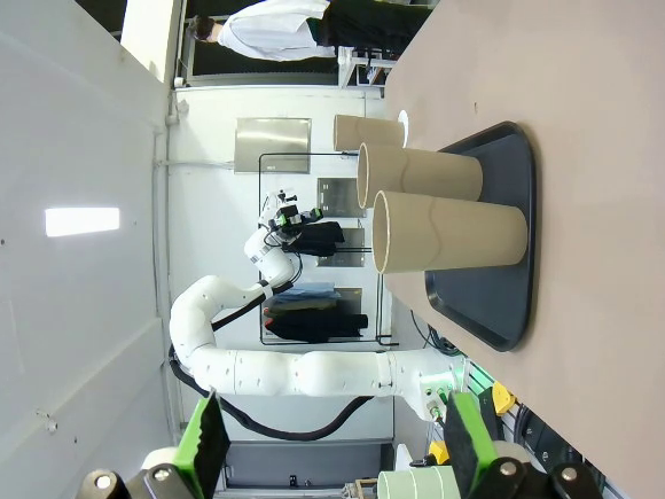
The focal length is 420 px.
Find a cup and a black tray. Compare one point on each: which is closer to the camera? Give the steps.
Cup: pixel (423, 232), depth ≈ 38.9 cm
Black tray: pixel (487, 301), depth ≈ 50.7 cm
Compare the depths: 38.9 < 50.7
Closer to the camera: cup
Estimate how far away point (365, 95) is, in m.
4.128
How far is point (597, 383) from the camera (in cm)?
29.3
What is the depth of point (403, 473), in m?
0.658
